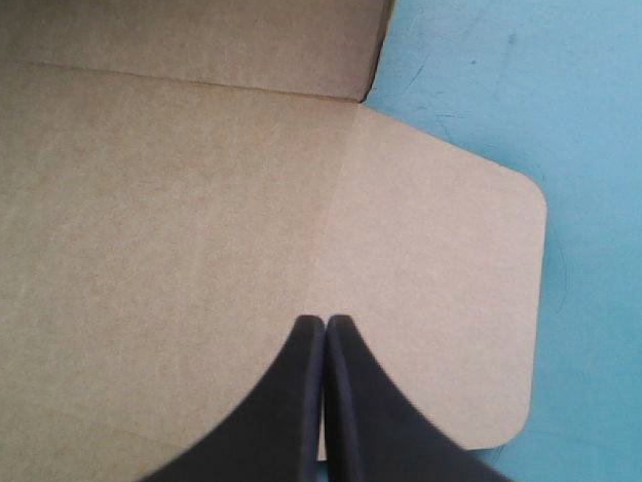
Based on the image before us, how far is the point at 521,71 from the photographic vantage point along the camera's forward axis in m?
0.34

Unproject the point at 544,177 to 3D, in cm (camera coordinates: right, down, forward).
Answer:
(13.1, -3.7, 29.7)

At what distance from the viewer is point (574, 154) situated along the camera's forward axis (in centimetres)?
30.5

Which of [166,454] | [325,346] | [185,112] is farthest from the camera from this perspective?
[185,112]

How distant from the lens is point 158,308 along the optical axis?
0.26 metres

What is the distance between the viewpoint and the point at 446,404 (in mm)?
235

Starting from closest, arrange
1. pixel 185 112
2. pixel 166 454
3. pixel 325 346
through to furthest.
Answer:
pixel 325 346 → pixel 166 454 → pixel 185 112

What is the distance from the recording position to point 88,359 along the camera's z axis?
250mm

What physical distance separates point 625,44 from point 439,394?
283 mm

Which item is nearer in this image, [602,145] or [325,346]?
[325,346]

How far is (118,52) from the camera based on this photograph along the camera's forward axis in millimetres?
339

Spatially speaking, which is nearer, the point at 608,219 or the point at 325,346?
the point at 325,346

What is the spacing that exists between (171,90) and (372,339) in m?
0.20

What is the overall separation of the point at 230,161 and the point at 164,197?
1.70 inches

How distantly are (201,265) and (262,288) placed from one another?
0.117 ft

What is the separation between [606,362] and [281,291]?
158 mm

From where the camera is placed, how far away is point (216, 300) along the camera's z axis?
262 mm

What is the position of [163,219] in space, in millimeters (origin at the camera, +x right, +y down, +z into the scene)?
(-88, -12, 285)

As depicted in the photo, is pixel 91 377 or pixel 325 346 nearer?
pixel 325 346

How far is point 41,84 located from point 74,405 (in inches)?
8.46

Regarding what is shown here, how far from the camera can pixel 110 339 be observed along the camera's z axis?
254mm

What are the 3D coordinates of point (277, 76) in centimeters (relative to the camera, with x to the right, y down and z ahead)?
(-2.8, -10.8, 32.8)

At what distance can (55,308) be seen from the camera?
0.26m
